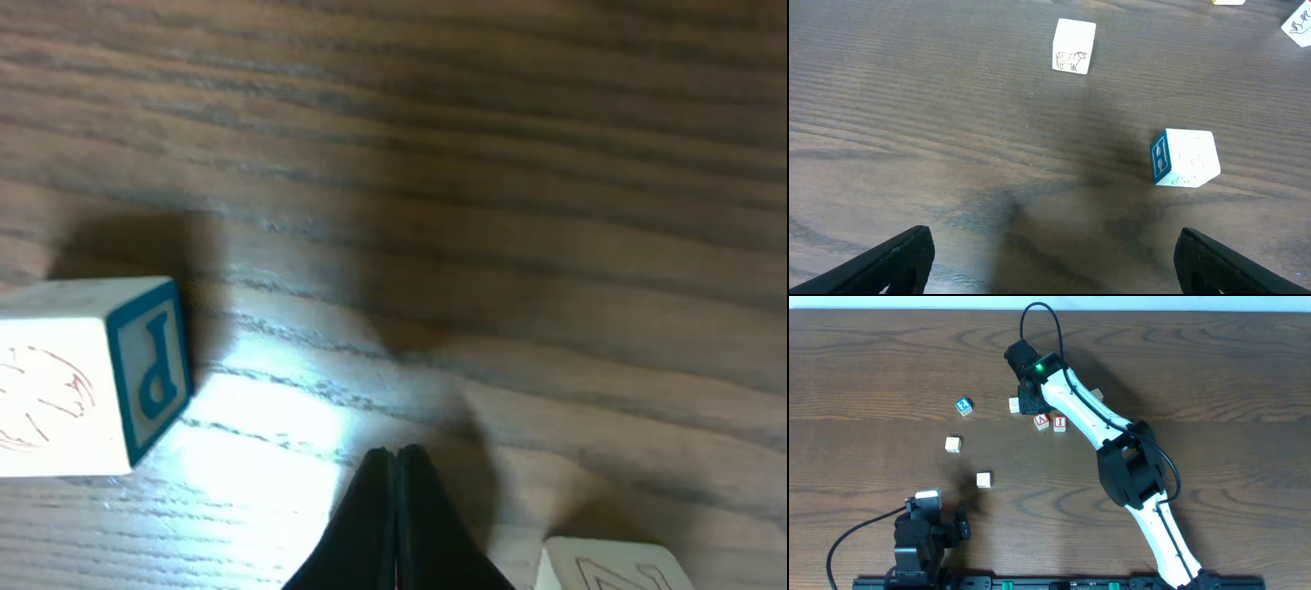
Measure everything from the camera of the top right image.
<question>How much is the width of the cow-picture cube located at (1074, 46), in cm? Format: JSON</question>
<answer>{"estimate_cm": 3.0}</answer>
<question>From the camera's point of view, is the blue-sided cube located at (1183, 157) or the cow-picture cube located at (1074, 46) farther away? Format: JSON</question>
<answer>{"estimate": "cow-picture cube"}</answer>
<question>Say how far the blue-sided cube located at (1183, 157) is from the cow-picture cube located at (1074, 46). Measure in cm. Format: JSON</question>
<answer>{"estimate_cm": 11.3}</answer>
